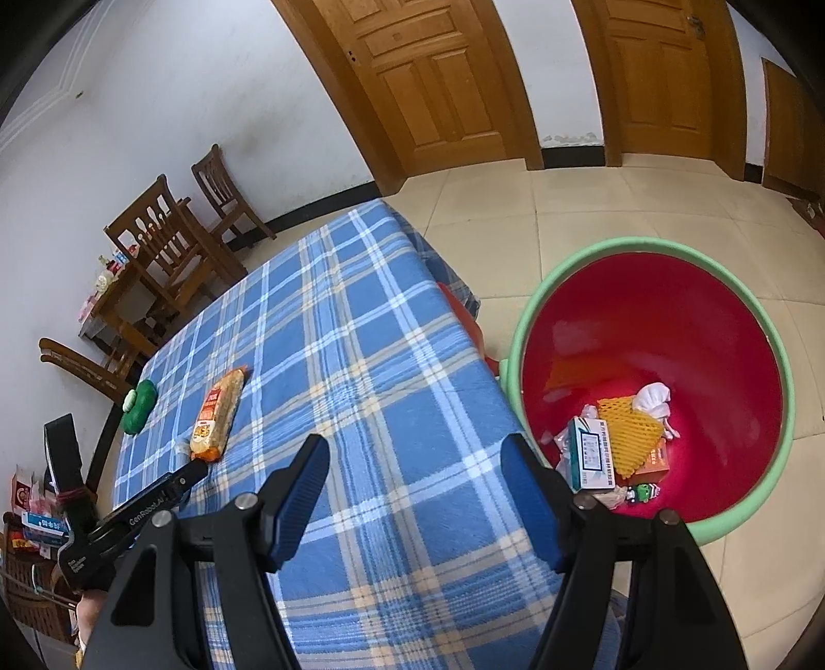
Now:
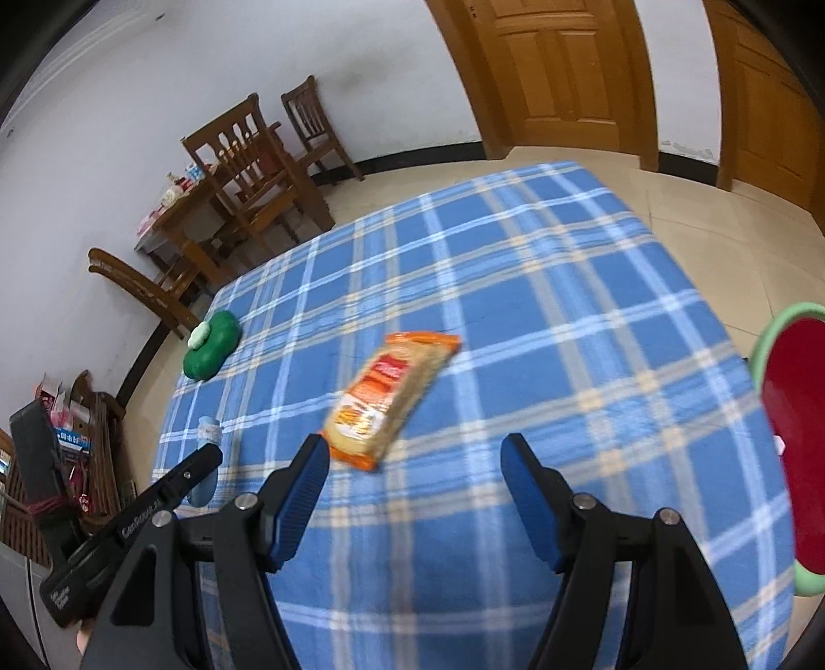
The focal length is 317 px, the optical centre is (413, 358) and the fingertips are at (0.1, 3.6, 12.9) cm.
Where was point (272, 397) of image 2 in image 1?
[172, 433]
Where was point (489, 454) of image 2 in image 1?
[263, 437]
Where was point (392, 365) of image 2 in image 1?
[214, 393]
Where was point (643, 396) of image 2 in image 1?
[354, 379]
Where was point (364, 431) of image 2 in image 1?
[203, 435]
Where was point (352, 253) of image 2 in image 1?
[219, 321]
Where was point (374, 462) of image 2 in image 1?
[219, 453]
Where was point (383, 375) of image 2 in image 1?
[211, 401]
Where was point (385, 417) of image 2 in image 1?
[215, 422]
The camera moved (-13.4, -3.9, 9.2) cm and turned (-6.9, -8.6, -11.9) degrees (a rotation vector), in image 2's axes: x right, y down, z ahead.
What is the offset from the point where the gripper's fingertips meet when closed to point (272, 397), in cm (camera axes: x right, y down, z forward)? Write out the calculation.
Same point in image 1: (172, 433)
Lens distortion: too large to triangulate
Depth ≈ 25.0 cm
Right of the camera ≈ -12.0 cm
Down from the camera ≈ 3.3 cm
From the fingertips = (right, down, depth) - fingertips = (-12.0, 3.3, 25.0) - (0.1, 3.6, 12.9) = (-12.1, -0.3, 12.1) cm
Between the fingers? no
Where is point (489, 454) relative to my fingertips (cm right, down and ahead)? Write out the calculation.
Same point in image 1: (263, 437)
Lens distortion: too large to triangulate
Depth ≈ 15.9 cm
Right of the camera ≈ 4.0 cm
Down from the camera ≈ 5.1 cm
From the fingertips = (right, down, depth) - fingertips = (4.0, 5.1, 15.9) - (0.1, 3.6, 12.9) = (3.9, 1.5, 3.0) cm
Between the fingers? no
